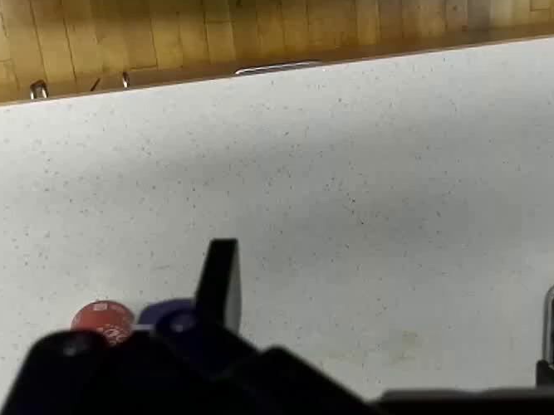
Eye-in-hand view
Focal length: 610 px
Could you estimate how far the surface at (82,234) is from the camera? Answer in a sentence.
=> I'd say 0.512 m.
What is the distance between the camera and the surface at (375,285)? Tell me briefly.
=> About 0.595 m from the camera.
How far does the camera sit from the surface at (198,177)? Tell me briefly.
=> Somewhere near 0.520 m.
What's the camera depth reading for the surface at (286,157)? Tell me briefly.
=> Estimated at 0.534 m.
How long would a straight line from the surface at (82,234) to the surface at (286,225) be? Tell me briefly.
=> About 0.176 m apart.
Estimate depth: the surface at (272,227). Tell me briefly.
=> Somewhere near 0.551 m.
